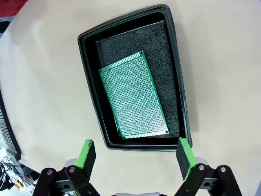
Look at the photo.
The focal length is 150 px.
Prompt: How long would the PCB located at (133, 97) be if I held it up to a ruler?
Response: 12.2 cm end to end.

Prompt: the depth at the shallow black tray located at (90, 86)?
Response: Its depth is about 21.3 cm.

